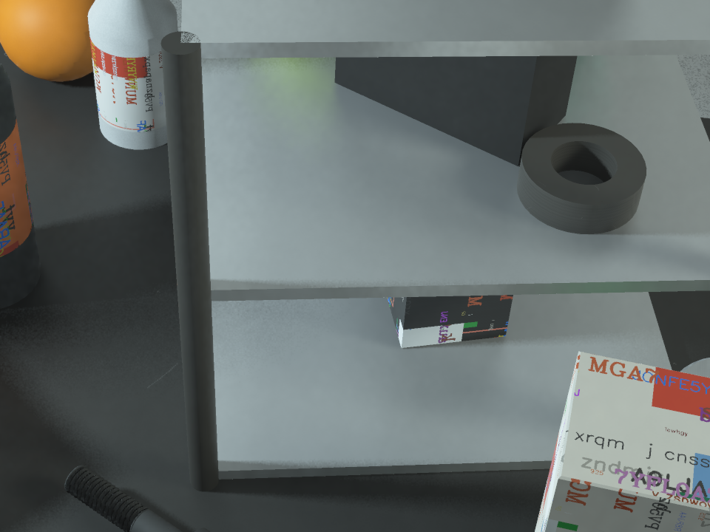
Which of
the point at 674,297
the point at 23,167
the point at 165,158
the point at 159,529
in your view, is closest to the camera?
the point at 159,529

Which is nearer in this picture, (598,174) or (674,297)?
(598,174)

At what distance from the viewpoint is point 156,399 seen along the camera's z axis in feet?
2.480

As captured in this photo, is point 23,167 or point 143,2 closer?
point 23,167

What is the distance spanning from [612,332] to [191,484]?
258 mm

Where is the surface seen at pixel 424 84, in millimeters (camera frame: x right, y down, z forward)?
(35, -91, 691)

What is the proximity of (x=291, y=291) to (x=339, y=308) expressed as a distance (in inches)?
7.02

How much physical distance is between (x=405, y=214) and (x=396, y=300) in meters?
0.129

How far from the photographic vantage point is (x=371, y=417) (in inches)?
29.32

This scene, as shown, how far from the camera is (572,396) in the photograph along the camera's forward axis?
1.621 feet

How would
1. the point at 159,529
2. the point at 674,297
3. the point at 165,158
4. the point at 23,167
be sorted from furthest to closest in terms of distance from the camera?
1. the point at 165,158
2. the point at 674,297
3. the point at 23,167
4. the point at 159,529

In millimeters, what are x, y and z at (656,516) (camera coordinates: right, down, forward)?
(103, 85, 470)

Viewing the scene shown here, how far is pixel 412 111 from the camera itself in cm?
70.7

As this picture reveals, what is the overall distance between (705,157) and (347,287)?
207 millimetres

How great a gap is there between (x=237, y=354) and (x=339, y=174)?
145 millimetres

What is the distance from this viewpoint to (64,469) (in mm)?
720

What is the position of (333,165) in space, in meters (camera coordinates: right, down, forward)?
(-0.011, -0.049, 0.682)

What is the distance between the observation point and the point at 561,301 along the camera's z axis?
0.812 m

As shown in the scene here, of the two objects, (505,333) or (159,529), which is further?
(505,333)

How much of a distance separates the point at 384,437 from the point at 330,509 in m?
0.051

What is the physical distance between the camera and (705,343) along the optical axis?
0.803 meters

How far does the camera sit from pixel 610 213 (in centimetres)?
64.9

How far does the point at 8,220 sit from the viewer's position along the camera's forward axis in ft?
2.491
